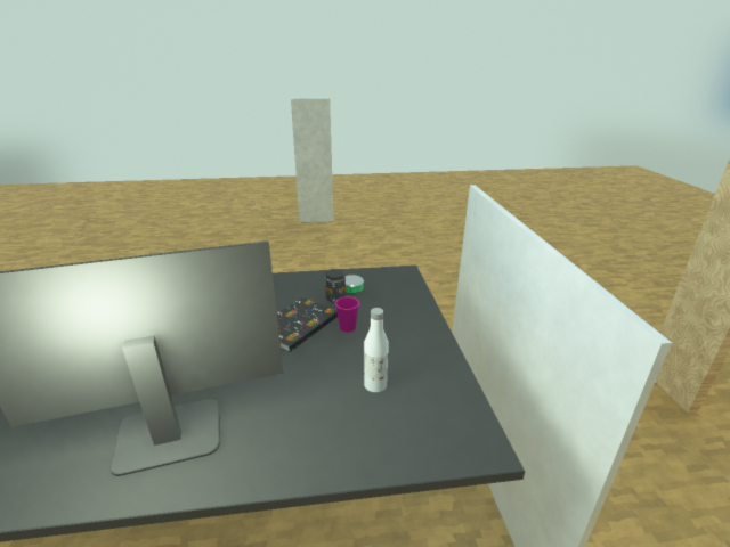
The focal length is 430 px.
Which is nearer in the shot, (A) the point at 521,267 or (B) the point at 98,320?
(B) the point at 98,320

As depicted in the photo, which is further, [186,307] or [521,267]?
[521,267]

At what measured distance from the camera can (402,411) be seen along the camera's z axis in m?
1.050

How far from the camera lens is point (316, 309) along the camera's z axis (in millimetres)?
1418

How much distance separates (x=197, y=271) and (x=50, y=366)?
0.335m

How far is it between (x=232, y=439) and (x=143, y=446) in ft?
0.622

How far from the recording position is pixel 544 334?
1161 millimetres

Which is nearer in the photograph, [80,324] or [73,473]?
[80,324]

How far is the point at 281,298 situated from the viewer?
1.522 m

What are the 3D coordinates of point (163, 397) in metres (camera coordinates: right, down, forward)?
(-0.422, 0.259, 0.897)

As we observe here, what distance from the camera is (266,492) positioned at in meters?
0.859

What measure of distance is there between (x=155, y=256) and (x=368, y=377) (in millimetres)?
582

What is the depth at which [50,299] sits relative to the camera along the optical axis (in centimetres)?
76.5

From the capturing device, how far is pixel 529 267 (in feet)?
4.003

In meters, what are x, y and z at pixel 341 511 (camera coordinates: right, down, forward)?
(-0.084, 0.851, 1.532)

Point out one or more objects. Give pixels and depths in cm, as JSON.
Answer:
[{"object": "book", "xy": [302, 321], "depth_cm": 135.3}, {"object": "bottle", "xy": [375, 353], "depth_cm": 105.1}, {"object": "cup", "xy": [347, 315], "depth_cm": 130.0}, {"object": "monitor", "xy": [138, 343], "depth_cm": 83.2}]

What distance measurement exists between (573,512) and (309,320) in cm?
87.8

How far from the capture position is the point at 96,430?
3.269 ft
